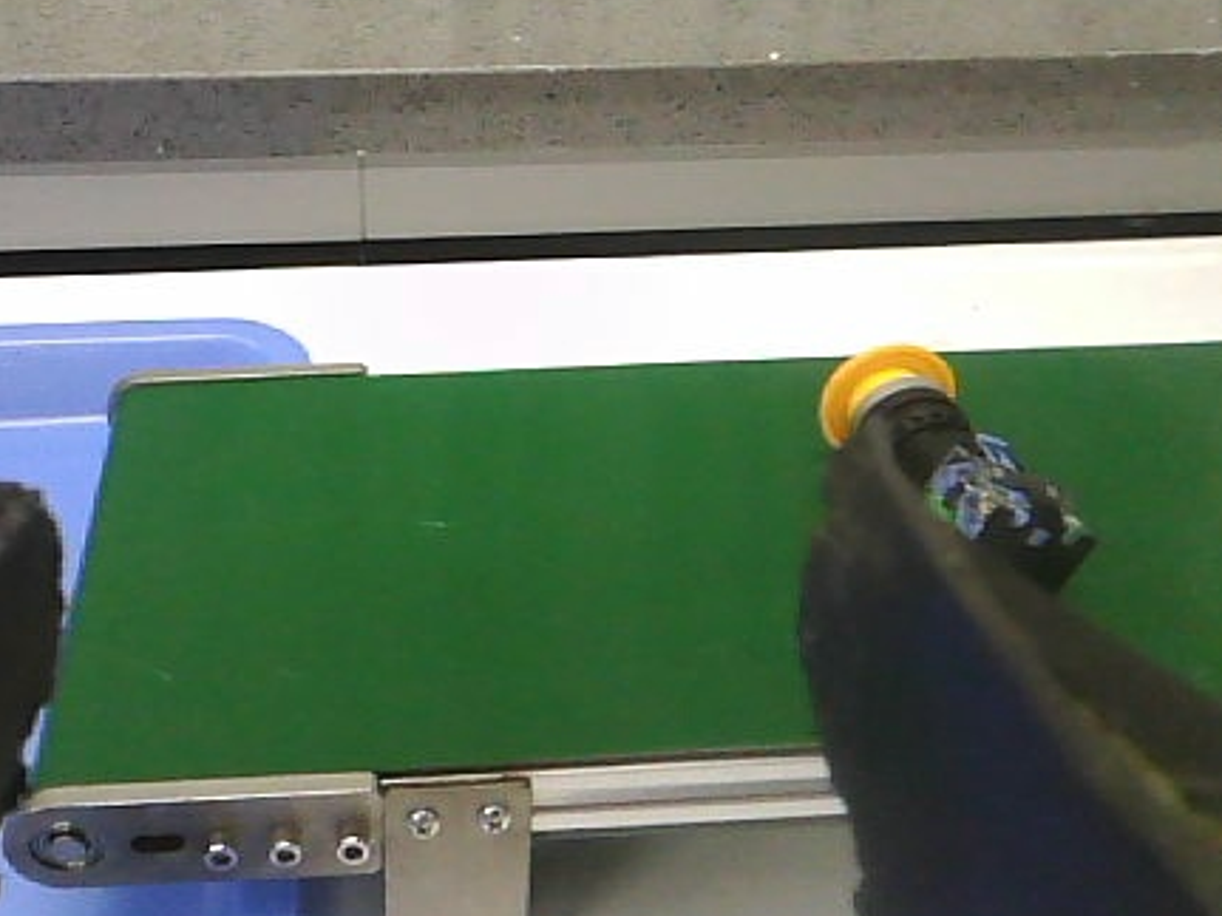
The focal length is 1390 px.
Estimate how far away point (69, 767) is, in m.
0.312
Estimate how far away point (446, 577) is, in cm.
36.0
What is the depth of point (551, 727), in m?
0.319
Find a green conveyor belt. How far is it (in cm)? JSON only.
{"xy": [520, 565], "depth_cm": 36.4}
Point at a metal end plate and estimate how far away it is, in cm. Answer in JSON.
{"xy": [282, 826], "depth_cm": 30.8}
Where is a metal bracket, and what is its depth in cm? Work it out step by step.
Location: (457, 829)
Opposite edges: (387, 879), (528, 879)
Size in pixels = 528 - 387 = 141 px
Physical size ≈ 3.3 cm
Distance = focal length * physical size / size in pixels = 1390 * 3.3 / 141 = 32.5 cm
